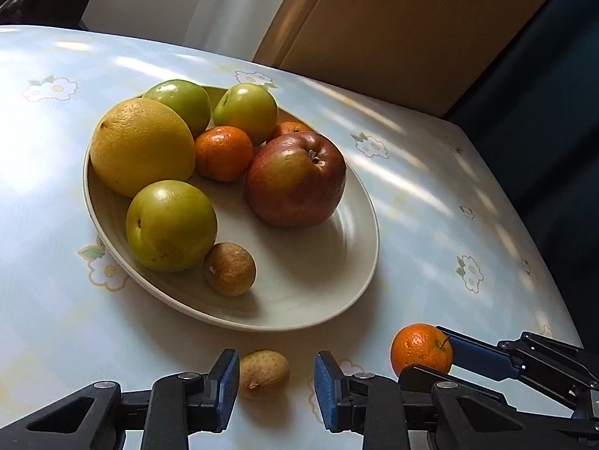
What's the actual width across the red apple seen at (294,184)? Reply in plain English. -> A gripper closing on the red apple seen at (294,184) needs an opening of about 60 millimeters.
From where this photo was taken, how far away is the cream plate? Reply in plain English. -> Measured from the camera, the cream plate is 246 millimeters away.
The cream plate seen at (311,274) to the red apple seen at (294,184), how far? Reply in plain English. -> The direct distance between the cream plate seen at (311,274) and the red apple seen at (294,184) works out to 63 millimeters.
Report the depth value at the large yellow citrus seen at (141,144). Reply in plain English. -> The large yellow citrus seen at (141,144) appears at a camera distance of 176 millimeters.
